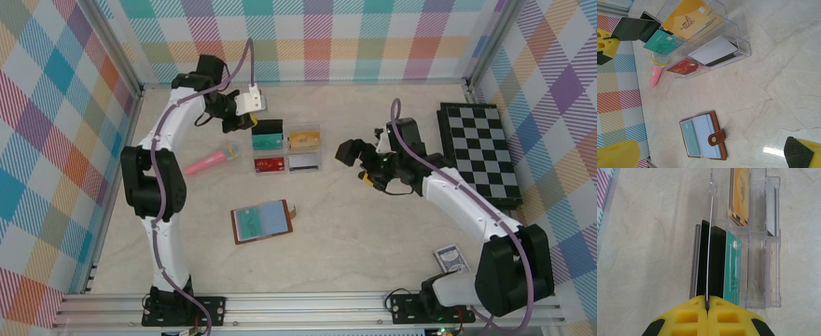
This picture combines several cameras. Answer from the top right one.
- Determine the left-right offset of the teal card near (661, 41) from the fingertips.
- left 10.0 cm
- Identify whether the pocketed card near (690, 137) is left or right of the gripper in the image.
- left
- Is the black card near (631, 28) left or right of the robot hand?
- left
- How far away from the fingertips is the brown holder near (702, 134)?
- 25.9 cm
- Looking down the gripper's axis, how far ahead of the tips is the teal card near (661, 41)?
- 23.8 cm
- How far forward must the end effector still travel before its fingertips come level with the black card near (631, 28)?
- 20.9 cm
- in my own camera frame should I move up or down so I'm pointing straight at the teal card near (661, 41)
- up
